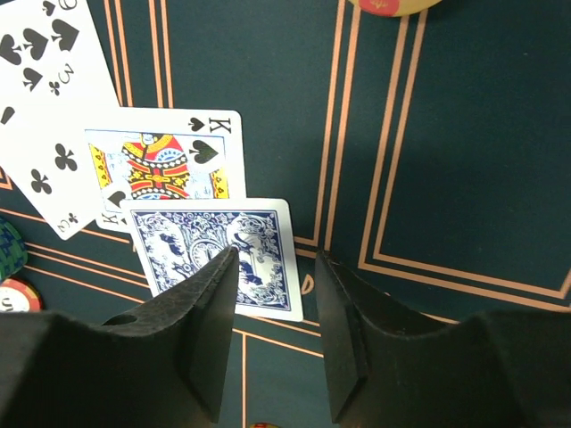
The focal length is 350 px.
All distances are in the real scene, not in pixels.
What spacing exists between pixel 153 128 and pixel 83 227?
8.1 centimetres

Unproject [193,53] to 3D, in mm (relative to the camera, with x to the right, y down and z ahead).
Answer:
(-34, -60, 132)

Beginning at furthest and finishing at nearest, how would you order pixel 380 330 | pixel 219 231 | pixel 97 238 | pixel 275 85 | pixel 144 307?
pixel 97 238 > pixel 219 231 > pixel 275 85 > pixel 144 307 > pixel 380 330

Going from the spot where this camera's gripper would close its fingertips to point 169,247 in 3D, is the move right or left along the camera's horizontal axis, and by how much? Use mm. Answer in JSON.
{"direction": "left", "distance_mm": 55}

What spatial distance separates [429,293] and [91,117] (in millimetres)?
166

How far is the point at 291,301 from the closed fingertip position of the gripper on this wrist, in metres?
0.029

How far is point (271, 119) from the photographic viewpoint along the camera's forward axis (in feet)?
0.435

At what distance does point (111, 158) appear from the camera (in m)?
0.165

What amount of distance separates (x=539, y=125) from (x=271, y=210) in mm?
97

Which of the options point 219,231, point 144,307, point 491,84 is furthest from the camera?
point 219,231

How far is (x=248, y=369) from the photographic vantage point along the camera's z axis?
0.195 metres

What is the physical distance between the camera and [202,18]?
0.412 feet

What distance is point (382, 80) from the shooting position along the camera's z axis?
0.378 feet

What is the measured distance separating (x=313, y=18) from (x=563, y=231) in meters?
0.109

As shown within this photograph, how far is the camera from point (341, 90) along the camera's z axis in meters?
0.121

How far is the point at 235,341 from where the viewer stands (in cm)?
19.0

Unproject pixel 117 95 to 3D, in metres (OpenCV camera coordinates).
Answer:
(-0.072, -0.050, 0.150)

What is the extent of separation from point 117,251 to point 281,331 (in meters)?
0.099

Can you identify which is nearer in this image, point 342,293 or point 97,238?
point 342,293

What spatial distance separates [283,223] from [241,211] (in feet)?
0.064

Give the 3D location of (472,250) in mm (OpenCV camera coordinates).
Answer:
(69, 14, 128)

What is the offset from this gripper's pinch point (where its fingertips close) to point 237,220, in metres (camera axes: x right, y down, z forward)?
(-0.017, -0.015, 0.007)

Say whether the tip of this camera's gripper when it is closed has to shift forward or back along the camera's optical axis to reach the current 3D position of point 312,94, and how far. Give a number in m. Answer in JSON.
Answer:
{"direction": "back", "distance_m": 0.025}

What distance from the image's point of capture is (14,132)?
179 millimetres

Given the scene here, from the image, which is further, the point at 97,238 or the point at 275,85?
the point at 97,238

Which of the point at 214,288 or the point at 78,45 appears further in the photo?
the point at 78,45

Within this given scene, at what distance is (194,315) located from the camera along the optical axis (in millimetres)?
80
